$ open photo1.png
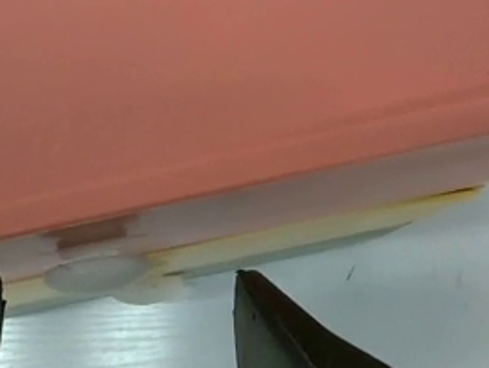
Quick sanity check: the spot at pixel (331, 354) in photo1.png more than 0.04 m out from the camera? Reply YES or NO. YES
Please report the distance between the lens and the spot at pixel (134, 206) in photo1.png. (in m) 0.105
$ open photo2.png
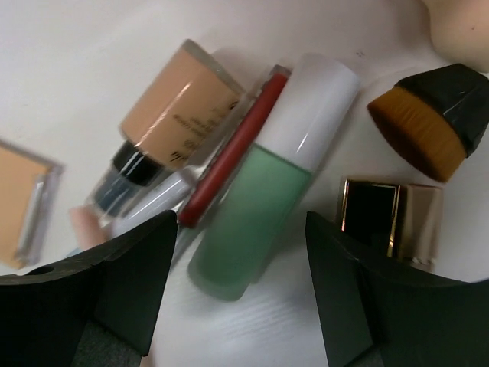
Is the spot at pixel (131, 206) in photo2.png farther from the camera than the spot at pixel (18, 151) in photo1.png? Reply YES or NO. YES
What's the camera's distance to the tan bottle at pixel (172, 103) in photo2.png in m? 0.133
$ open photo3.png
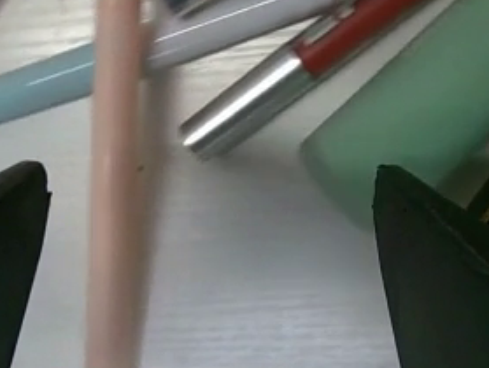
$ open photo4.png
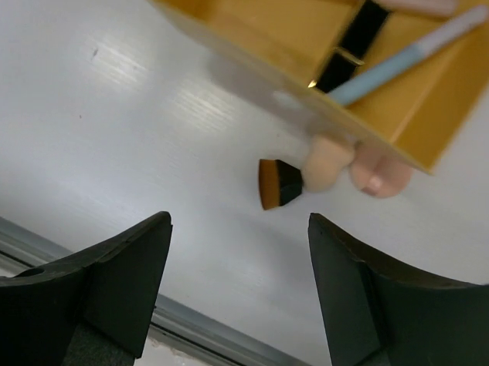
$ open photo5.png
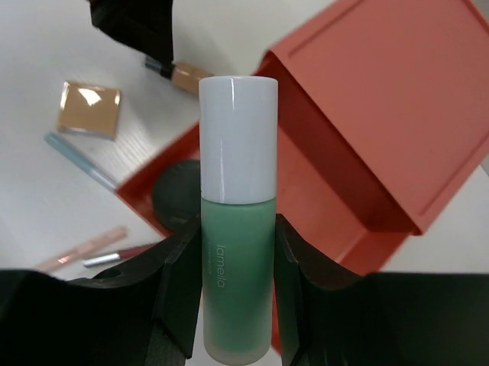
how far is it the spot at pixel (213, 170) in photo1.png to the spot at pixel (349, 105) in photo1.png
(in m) 0.023
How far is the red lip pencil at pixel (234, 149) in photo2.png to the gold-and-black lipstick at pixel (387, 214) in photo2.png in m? 0.077
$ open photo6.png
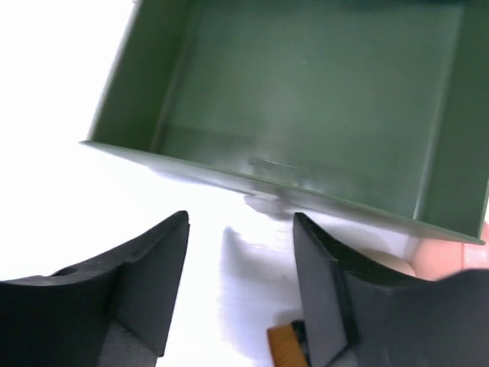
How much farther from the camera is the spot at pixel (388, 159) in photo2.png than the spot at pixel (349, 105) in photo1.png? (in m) 0.034
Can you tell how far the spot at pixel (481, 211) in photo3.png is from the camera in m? 0.176
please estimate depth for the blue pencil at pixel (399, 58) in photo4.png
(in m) 0.188
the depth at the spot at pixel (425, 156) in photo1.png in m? 0.114
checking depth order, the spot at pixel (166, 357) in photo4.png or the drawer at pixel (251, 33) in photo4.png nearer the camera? drawer at pixel (251, 33) in photo4.png
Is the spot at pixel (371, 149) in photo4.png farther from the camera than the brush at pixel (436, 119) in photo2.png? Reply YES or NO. YES
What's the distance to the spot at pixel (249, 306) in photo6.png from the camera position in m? 0.180
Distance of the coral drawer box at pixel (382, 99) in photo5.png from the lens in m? 0.241
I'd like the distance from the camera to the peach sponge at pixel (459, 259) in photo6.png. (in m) 0.162
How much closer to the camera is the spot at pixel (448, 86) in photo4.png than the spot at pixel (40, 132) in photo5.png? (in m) 0.176
